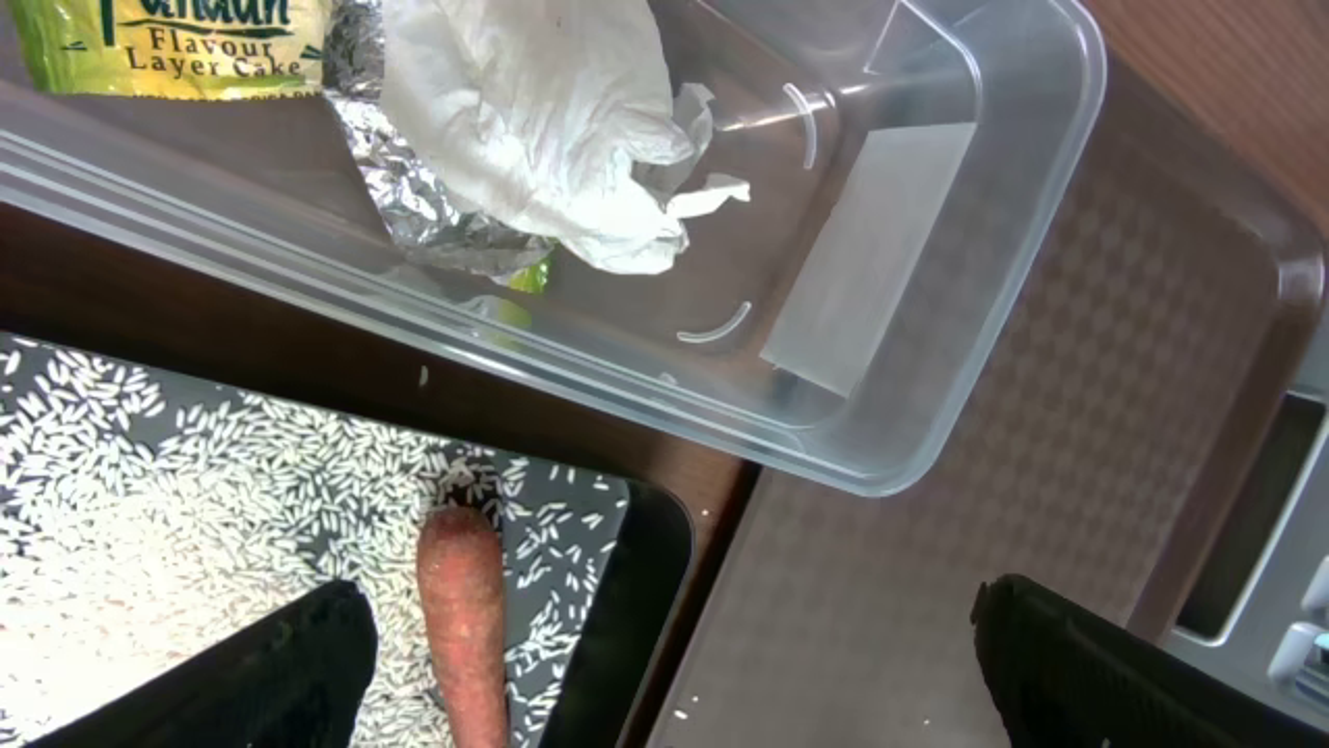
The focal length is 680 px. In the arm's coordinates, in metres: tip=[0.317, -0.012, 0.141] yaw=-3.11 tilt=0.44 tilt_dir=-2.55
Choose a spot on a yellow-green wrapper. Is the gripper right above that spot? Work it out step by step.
Yellow-green wrapper: pixel (210, 50)
Where the gripper would land: (504, 378)
Offset right in the image ≈ -0.073 m
Offset up in the image ≈ 0.095 m
Image right, in the arm's axes = (cos(yaw), sin(yaw)) = (cos(-3.11), sin(-3.11)) = (-1.000, -0.032)
Image up, in the arm's axes = (-sin(yaw), cos(yaw)) = (0.032, -1.000)
Move = offset right × image right + offset up × image up = -0.073 × (-1.000, -0.032) + 0.095 × (0.032, -1.000) = (0.076, -0.093) m
Target = tip + move = (0.317, -0.012) + (0.076, -0.093) = (0.393, -0.105) m
Distance to move = √(0.076² + (-0.093)²) = 0.120 m
Lined up (within 0.02 m)? 0.120 ≥ 0.02, so no
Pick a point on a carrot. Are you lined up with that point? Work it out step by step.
Carrot: pixel (459, 551)
Where the gripper would land: (504, 378)
Offset right in the image ≈ -0.021 m
Offset up in the image ≈ -0.048 m
Image right, in the arm's axes = (cos(yaw), sin(yaw)) = (cos(-3.11), sin(-3.11)) = (-1.000, -0.032)
Image up, in the arm's axes = (-sin(yaw), cos(yaw)) = (0.032, -1.000)
Move = offset right × image right + offset up × image up = -0.021 × (-1.000, -0.032) + (-0.048) × (0.032, -1.000) = (0.019, 0.049) m
Target = tip + move = (0.317, -0.012) + (0.019, 0.049) = (0.336, 0.037) m
Distance to move = √(0.019² + 0.049²) = 0.053 m
Lined up (within 0.02 m)? 0.053 ≥ 0.02, so no
